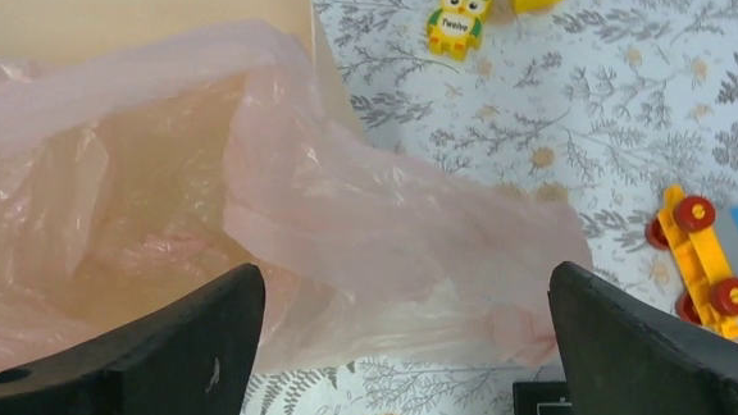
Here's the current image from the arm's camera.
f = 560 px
Prompt: When passing the toy car over to the owl block at (454, 19), does the object travel rightward in the photo?
Response: no

Prompt: If horizontal pixel positions are counted from the image's left edge, is the toy car's value larger or smaller than the gripper's?
Response: larger

Prompt: Measuring the owl block at (454, 19)'s sideways offset from the gripper along the camera's left-to-right axis, is it negative or positive?
Response: positive

Prompt: If the photo is trimmed a little at a time from the bottom, which of the owl block at (454, 19) or the toy car gets cut off first?
Response: the toy car

